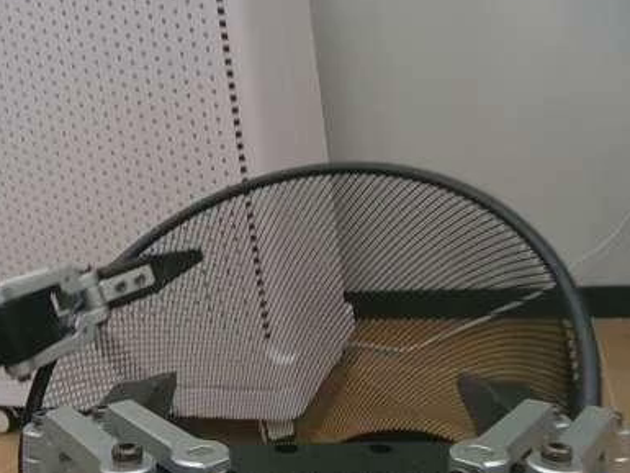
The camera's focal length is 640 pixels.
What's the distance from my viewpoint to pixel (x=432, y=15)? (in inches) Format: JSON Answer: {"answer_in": 44.9}
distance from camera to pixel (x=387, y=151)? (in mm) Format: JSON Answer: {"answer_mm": 1218}
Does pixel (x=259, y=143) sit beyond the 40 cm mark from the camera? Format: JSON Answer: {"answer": true}
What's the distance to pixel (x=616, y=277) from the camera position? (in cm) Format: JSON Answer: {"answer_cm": 115.1}
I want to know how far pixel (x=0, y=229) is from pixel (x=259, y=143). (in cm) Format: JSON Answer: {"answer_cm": 40.7}
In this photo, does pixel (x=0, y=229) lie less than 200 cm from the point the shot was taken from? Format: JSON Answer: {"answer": true}
